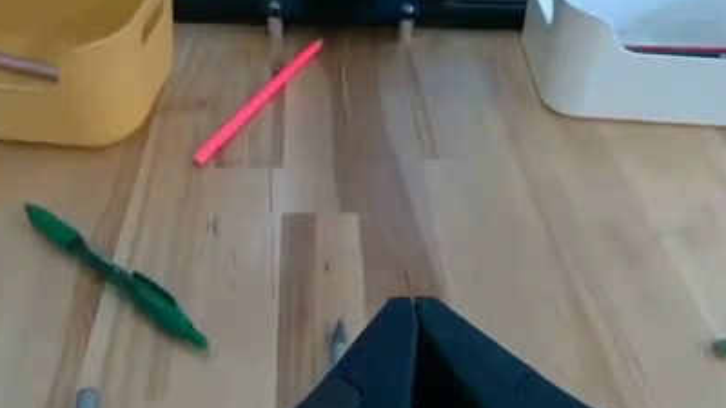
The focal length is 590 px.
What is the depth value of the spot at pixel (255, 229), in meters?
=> 0.327 m
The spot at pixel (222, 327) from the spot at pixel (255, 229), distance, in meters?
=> 0.065 m
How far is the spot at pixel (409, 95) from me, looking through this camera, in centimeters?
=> 42.9 cm
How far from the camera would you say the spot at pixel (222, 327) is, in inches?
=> 11.0 in
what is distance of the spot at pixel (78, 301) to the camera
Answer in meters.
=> 0.285 m
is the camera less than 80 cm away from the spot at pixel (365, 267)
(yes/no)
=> Yes
